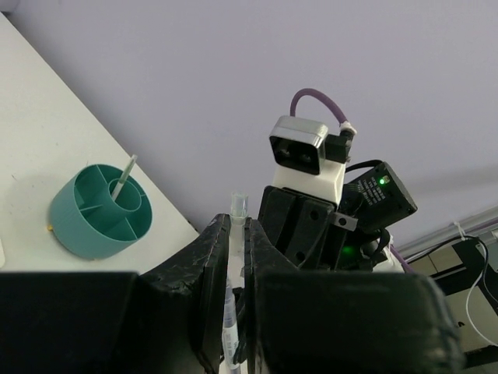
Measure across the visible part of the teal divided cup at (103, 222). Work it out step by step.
Physical span ≈ 15.0 cm
Endpoints: (84, 168), (114, 253)
Span in pixels = √((114 - 84)² + (253 - 168)²) = 90 px
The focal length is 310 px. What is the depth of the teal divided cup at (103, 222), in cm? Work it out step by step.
Distance = focal length · physical span / span in pixels = 310 · 15.0 / 90 = 51.7 cm
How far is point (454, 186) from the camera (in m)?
0.682
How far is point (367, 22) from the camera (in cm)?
58.0
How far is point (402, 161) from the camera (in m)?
0.676
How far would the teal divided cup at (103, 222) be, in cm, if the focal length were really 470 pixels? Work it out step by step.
Distance = focal length · physical span / span in pixels = 470 · 15.0 / 90 = 78.3 cm
